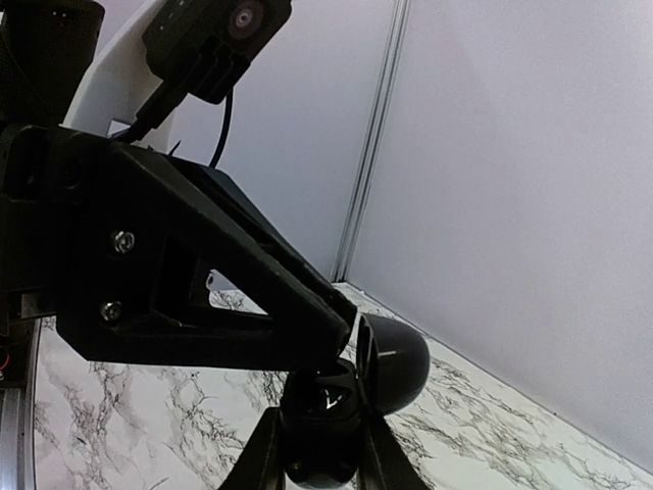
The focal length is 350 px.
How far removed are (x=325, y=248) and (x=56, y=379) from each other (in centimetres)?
71.6

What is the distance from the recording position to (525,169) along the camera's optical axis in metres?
0.58

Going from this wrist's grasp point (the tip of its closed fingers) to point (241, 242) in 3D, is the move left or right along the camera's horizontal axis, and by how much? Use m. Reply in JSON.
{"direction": "left", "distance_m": 0.020}

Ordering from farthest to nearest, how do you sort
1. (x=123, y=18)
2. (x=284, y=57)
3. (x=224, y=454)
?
1. (x=284, y=57)
2. (x=123, y=18)
3. (x=224, y=454)

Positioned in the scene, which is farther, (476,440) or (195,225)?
(476,440)

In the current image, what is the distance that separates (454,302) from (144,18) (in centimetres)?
73.0

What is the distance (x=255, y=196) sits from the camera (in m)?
0.77

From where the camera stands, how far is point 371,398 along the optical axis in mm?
77

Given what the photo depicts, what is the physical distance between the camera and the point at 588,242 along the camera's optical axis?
483 mm

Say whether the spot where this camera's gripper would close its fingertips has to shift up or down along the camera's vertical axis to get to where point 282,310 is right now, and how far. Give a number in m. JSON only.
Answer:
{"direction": "up", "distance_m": 0.035}

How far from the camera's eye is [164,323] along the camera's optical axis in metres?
0.09

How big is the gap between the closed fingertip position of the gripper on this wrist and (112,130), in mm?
122

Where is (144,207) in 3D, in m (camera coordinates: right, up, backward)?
(-0.043, 0.009, -0.081)

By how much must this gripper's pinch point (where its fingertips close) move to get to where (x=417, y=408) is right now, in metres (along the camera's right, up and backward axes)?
(0.145, -0.191, -0.369)

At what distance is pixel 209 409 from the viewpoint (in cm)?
38.1

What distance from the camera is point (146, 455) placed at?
285 mm

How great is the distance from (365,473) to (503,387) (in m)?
0.61

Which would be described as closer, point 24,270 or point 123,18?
point 24,270

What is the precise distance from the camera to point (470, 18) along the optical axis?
2.149ft

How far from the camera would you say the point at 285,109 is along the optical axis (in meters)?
0.74

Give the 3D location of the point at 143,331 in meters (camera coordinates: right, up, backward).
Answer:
(-0.049, -0.025, -0.089)

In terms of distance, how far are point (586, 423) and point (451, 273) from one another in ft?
1.38

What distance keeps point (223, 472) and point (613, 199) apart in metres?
0.68

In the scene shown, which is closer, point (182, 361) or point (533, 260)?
point (182, 361)

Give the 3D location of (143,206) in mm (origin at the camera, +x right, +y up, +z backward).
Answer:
(-44, 9, -81)

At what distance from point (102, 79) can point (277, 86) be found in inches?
26.49

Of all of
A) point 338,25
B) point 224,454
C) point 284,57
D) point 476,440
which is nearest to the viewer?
point 224,454
